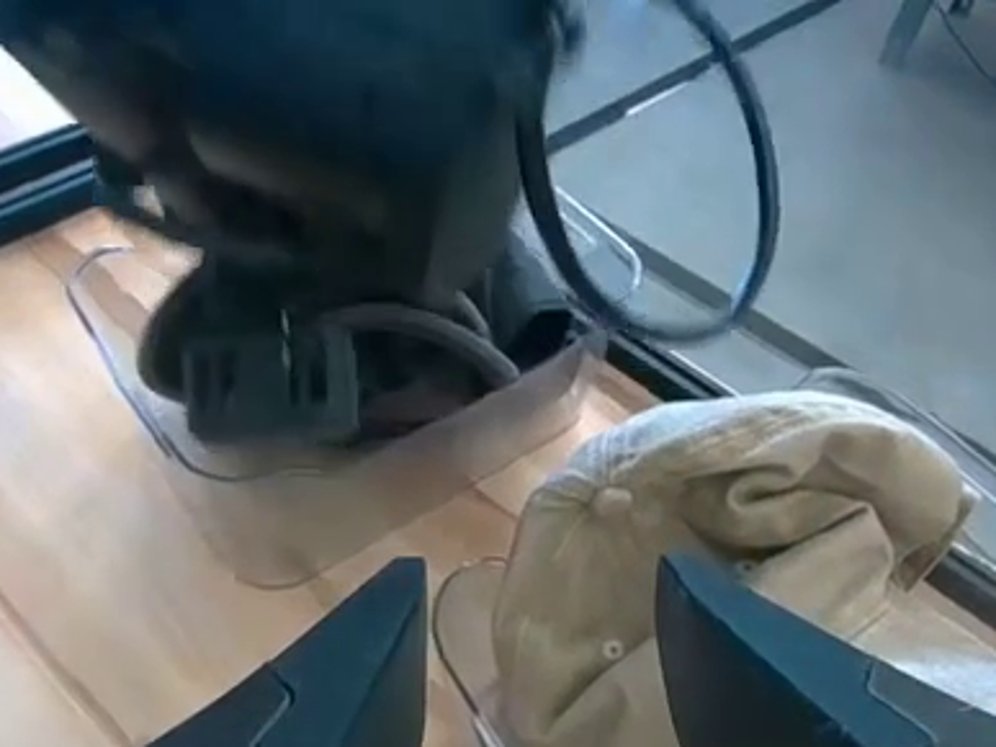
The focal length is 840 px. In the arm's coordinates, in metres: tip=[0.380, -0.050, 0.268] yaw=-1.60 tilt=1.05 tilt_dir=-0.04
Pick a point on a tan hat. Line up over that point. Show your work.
Tan hat: pixel (796, 485)
Going straight down, the gripper lands: below the image
Offset right in the image: about 0.112 m
Offset up in the image: about 0.142 m
Image right, in the arm's axes = (cos(yaw), sin(yaw)) = (cos(-1.60), sin(-1.60)) = (-0.029, -1.000)
Image up, in the arm's axes = (-sin(yaw), cos(yaw)) = (1.000, -0.029)
Move = offset right * image right + offset up * image up = 0.112 * (-0.029, -1.000) + 0.142 * (1.000, -0.029) = (0.139, -0.116) m
New position = tip + move = (0.380, -0.050) + (0.139, -0.116) = (0.519, -0.166) m
Distance to move = sqrt(0.139^2 + (-0.116)^2) = 0.181 m
Already lined up (within 0.02 m)? 0.181 >= 0.02, so no
